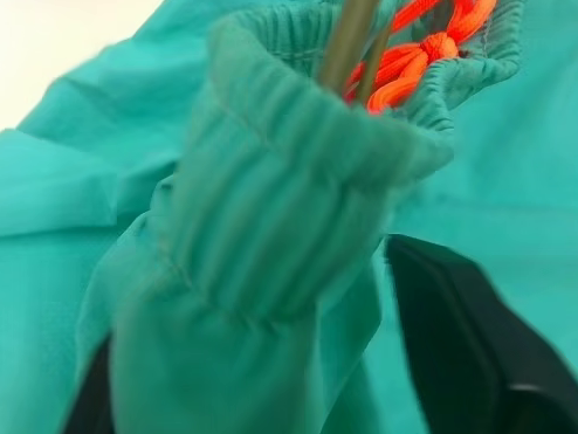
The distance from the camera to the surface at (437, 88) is 98mm.
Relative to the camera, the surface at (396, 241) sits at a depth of 92mm.
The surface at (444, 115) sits 92mm from the camera.
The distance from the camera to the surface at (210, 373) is 61mm.
